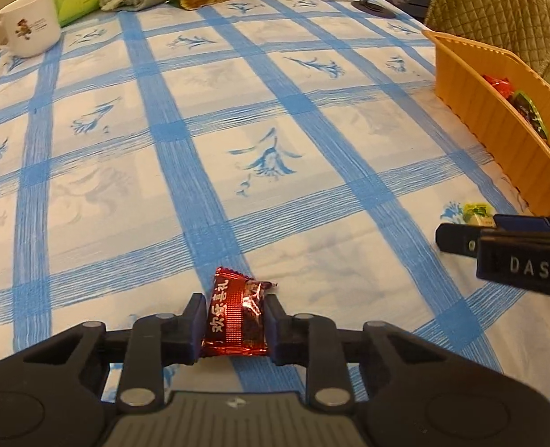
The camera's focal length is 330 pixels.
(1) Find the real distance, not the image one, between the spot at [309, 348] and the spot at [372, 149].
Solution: Around 21.3 centimeters.
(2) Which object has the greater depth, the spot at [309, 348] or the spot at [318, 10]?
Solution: The spot at [318, 10].
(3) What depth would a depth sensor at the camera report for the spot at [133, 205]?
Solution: Around 20.4 centimeters.
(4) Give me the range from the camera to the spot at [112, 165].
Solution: Around 22.3 centimeters.
